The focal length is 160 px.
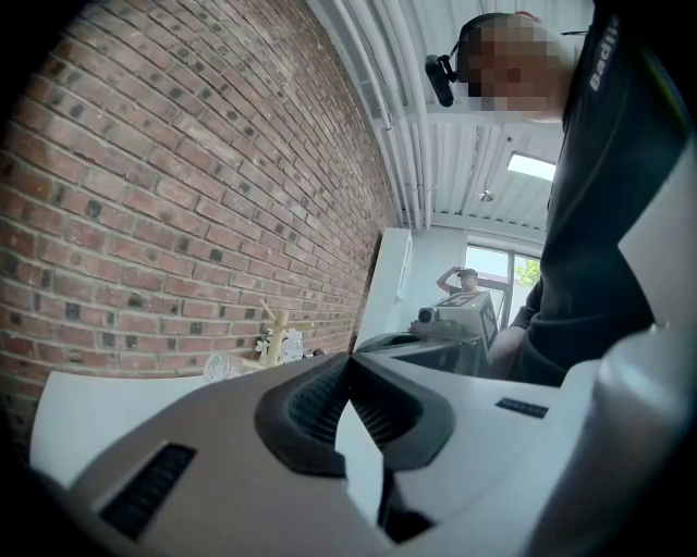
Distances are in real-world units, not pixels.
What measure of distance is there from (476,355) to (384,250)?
1.494m

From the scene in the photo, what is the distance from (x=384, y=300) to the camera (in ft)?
4.827

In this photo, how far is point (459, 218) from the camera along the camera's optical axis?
8.210 feet

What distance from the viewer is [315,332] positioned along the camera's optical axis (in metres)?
0.977

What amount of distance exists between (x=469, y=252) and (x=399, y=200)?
65.85 inches

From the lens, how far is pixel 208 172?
335 mm

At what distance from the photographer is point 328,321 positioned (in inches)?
43.24

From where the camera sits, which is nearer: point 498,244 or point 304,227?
point 304,227

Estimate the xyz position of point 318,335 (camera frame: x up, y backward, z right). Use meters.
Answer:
(-0.389, -1.018, -0.193)

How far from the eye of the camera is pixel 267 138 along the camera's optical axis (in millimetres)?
455

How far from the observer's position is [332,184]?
85.2cm

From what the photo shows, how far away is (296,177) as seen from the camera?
0.628 m

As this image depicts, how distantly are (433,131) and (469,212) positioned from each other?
1.707 m

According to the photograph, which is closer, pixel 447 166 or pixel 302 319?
pixel 302 319

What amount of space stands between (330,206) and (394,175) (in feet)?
4.206

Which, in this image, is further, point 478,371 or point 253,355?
point 253,355

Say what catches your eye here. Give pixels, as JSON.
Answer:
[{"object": "window", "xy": [512, 272]}]

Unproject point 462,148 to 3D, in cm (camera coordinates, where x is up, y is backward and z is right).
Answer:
(139.7, -132.3, 124.7)
